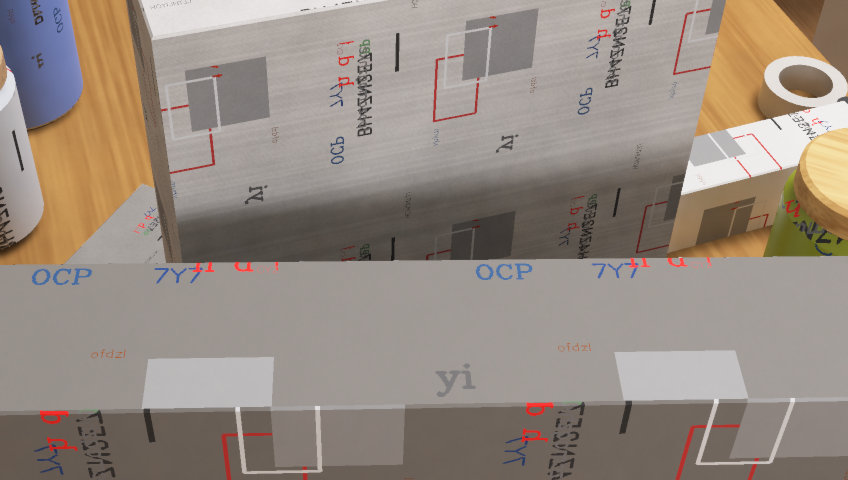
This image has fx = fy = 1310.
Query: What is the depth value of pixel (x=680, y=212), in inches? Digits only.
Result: 27
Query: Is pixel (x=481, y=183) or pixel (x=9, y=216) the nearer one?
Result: pixel (x=481, y=183)
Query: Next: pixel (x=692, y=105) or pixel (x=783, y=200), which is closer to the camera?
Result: pixel (x=692, y=105)
